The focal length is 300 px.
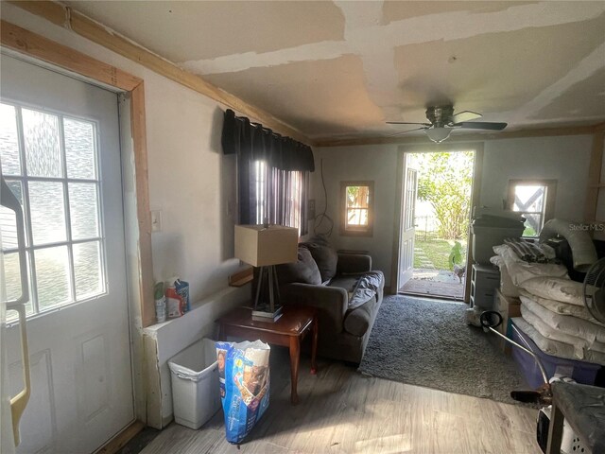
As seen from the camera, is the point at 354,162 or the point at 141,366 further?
the point at 354,162

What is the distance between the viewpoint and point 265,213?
9.85 ft

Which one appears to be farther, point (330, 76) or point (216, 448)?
point (330, 76)

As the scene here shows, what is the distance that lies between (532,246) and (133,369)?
10.5ft

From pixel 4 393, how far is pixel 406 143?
4259 mm

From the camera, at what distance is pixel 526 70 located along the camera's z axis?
1.90 metres

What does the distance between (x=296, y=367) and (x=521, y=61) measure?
2369 millimetres

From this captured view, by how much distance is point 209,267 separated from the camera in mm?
2287

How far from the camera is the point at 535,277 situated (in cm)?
225

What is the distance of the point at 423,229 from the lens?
7738 mm

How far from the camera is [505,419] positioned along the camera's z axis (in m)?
1.91

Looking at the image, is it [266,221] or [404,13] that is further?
[266,221]

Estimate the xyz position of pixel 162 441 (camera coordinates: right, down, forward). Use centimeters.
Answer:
(-81, 123, 171)

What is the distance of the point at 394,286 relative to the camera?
428 centimetres

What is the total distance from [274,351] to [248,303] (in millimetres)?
491

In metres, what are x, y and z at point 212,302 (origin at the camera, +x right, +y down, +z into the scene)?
(-0.67, 0.55, 2.19)

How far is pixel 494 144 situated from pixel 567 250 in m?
1.79

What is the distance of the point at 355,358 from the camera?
2.44 metres

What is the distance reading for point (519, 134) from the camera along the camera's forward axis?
140 inches

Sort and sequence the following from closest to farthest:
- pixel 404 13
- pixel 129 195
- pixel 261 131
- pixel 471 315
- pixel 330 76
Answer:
pixel 404 13
pixel 129 195
pixel 330 76
pixel 261 131
pixel 471 315

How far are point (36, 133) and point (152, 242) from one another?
74 cm

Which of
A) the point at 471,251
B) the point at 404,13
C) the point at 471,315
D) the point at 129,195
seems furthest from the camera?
the point at 471,251

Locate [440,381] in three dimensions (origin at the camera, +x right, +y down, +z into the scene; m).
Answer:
(1.06, 1.19, 2.28)
